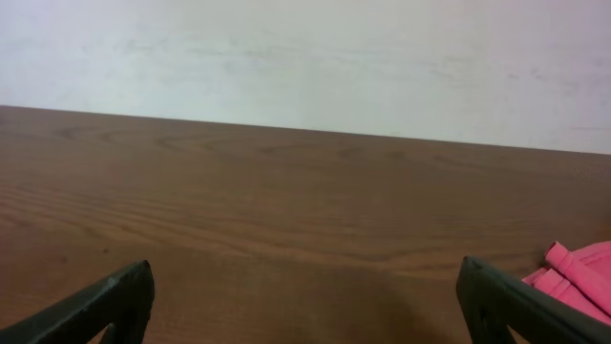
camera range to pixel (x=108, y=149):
52 centimetres
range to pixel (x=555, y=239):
36 centimetres
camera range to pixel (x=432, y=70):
52 centimetres
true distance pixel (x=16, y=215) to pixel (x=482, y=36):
70 centimetres
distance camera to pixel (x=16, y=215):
37 centimetres
